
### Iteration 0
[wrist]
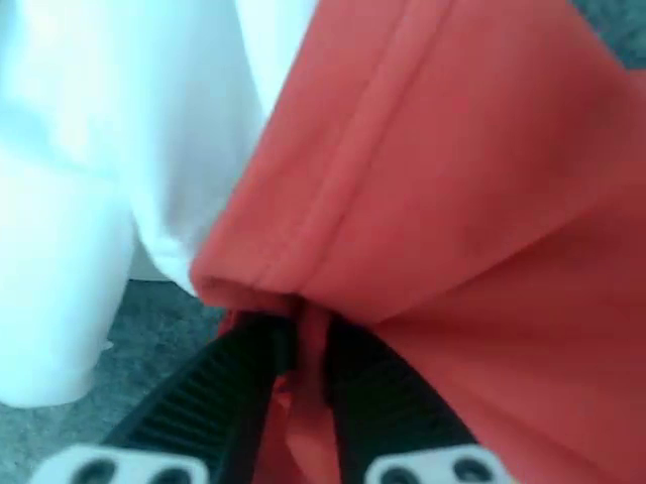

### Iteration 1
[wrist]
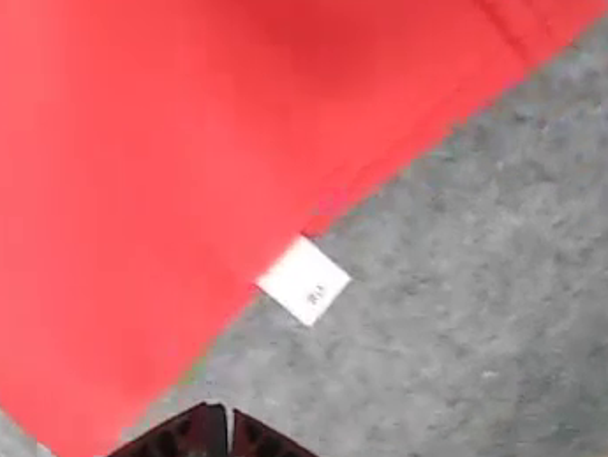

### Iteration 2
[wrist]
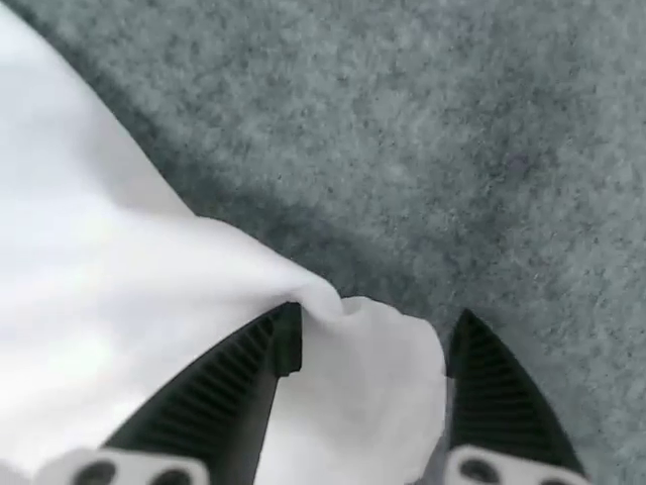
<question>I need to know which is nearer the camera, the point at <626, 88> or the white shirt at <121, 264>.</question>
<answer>the white shirt at <121, 264></answer>
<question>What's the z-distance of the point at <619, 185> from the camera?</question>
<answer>0.170 meters</answer>
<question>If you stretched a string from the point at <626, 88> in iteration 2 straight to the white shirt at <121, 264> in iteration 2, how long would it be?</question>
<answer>0.177 meters</answer>
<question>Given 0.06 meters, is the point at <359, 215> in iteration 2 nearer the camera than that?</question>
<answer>no</answer>
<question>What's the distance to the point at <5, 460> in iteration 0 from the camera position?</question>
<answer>0.143 meters</answer>
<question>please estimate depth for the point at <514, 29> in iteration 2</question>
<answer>0.150 meters</answer>
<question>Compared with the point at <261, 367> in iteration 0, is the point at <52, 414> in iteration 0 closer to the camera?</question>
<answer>no</answer>
